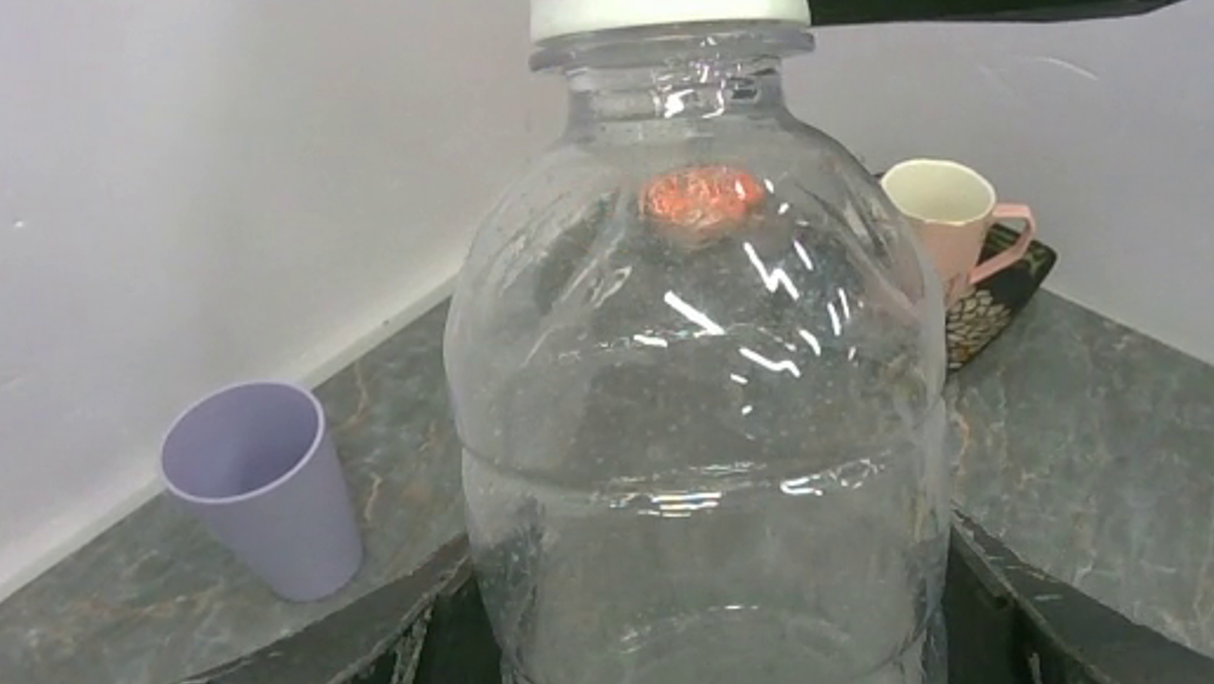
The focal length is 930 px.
If the robot picked up the pink mug, it would carry it to the purple cup by moving it to the left in the frame.
the purple cup is the destination; in depth from the camera, the bottle goes farther
From the bottle @ <694, 331>, the spot where the pink mug @ <946, 199> is lies, in the camera's frame, 15.8 cm right, 14.8 cm up and 60.8 cm forward.
Sliding the purple cup over to the pink mug would move it in the image in this vertical direction: up.
